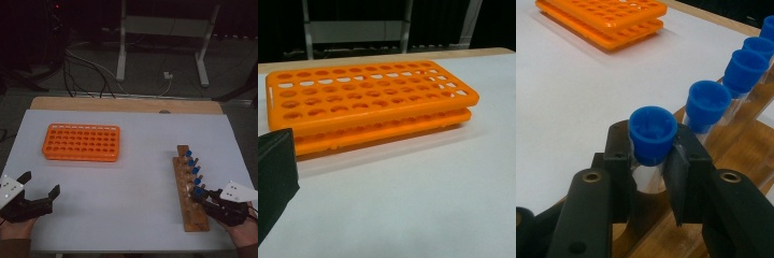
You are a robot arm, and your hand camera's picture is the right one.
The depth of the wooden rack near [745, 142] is 22.4 cm.
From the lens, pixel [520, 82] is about 28.8 cm away.
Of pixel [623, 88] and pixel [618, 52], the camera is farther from pixel [618, 52].
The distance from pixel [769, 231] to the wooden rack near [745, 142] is 18.3 cm.
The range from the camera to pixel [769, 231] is 5.3 cm.
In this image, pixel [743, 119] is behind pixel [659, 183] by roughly 4.4 cm.
